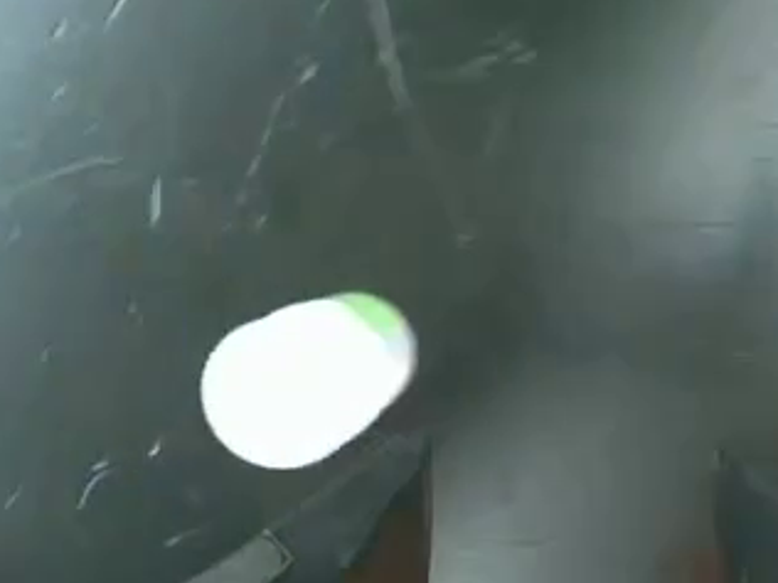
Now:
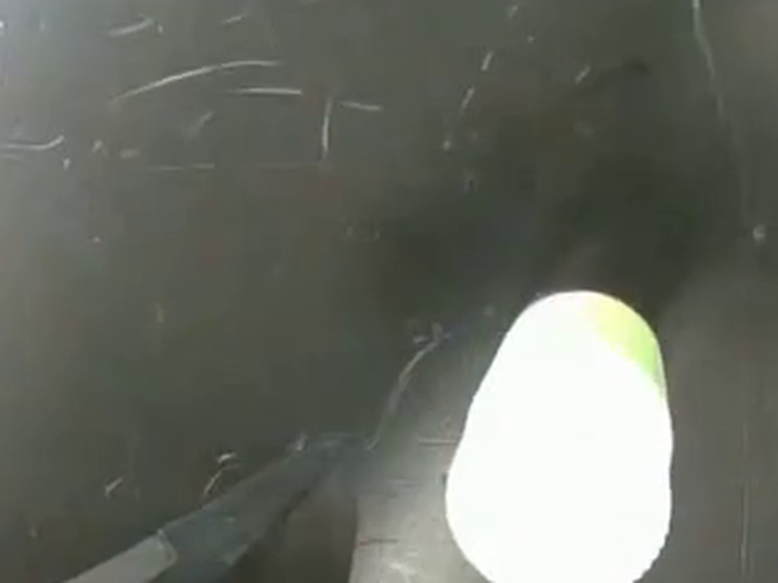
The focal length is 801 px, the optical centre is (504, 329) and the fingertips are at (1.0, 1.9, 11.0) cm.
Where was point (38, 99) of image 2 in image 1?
out of view
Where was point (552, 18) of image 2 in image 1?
[306, 106]
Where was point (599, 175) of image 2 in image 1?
[351, 210]
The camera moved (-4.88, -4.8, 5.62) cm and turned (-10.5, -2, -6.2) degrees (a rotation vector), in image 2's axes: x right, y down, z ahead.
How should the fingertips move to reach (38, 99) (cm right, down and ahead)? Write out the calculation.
Match in image 1: out of view, so can't triangulate
Depth by eye ≈ 17.3 cm
Right of the camera = (x - centre x) × depth / focal length = (38 - 504) × 17.3 / 801 = -10.1 cm
Down from the camera = (y - centre y) × depth / focal length = (99 - 329) × 17.3 / 801 = -5.0 cm
From the fingertips = (right, down, depth) - fingertips = (-10.1, -5.0, 17.3) - (1.0, 1.9, 11.0) = (-11.1, -6.9, 6.3) cm
Would closing now pinch that exact spot? no
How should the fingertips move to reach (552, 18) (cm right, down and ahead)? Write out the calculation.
Match in image 1: (306, 106)
Lens distortion: small
With the camera's turn undone = (306, 106) rotated by (10.5, 2, 6.2) degrees = (357, -81)
Shift in x = 357 - 552 = -195 px
Pixels from centre = 357 - 504 = -147 px
Depth = (focal length × move right - pixels from centre × move ahead) / shift = (801 × (-4.88) - (-147) × 5.62) / (-195) = (-3908.88 - (-826.14)) / (-195) = -3082.74 / (-195) = 15.8 cm
Right of the camera = (x - centre x) × depth / focal length = (552 - 504) × 15.8 / 801 = 0.9 cm
Down from the camera = (y - centre y) × depth / focal length = (18 - 329) × 15.8 / 801 = -6.1 cm
From the fingertips = (right, down, depth) - fingertips = (0.9, -6.1, 15.8) - (1.0, 1.9, 11.0) = (-0.1, -8.0, 4.8) cm
Would closing now pinch that exact spot? no
